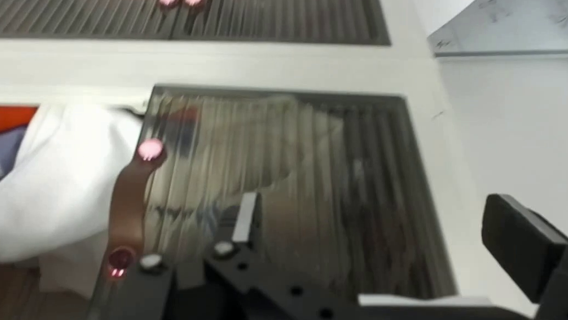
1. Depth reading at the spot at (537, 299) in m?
0.126
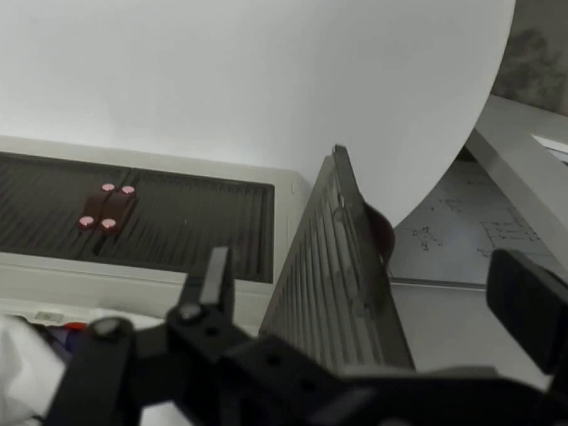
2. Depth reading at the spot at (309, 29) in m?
0.565
